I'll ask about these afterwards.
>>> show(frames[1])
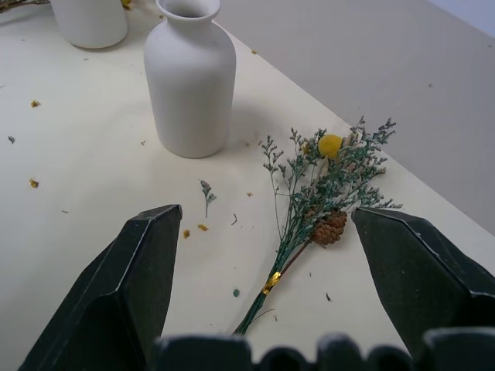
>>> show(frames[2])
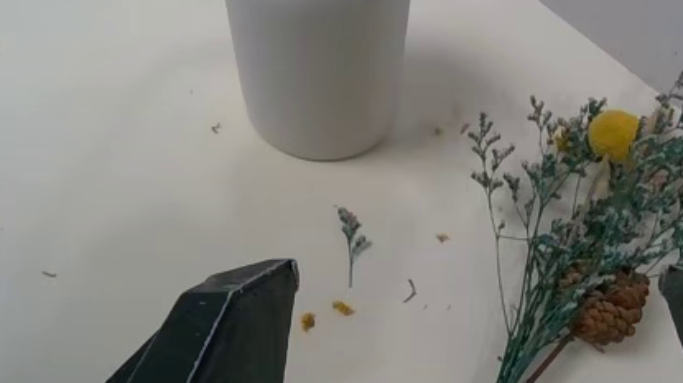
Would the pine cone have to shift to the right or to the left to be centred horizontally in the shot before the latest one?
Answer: left
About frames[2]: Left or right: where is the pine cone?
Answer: right
